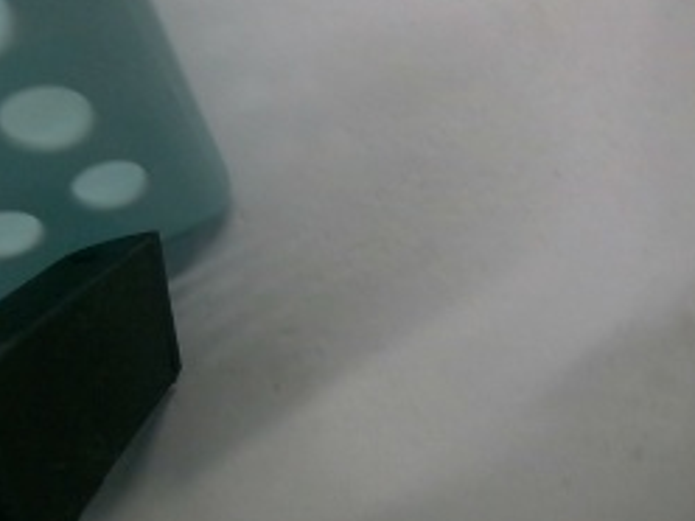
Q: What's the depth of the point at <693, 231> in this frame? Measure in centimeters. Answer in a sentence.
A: From where the picture was taken, the point at <693, 231> is about 10.1 centimeters away.
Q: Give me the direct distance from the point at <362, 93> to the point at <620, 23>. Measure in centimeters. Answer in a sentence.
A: The real-world distance between the point at <362, 93> and the point at <620, 23> is approximately 5.7 centimeters.
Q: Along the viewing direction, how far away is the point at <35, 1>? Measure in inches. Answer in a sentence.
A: Along the camera's viewing axis, the point at <35, 1> is 2.6 inches out.
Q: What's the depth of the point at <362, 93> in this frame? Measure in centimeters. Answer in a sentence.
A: In camera coordinates, the point at <362, 93> has a depth of 12.0 centimeters.
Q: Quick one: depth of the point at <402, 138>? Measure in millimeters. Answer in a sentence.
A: From where the picture was taken, the point at <402, 138> is about 115 millimeters away.
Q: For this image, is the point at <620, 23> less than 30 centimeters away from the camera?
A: Yes
